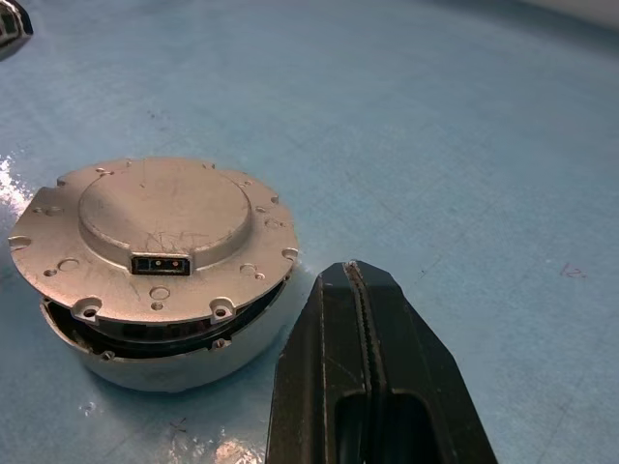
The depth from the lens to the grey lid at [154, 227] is 12.8 cm.
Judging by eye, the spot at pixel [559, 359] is 17.5 cm from the camera.
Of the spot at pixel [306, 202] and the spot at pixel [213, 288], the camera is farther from the spot at pixel [306, 202].
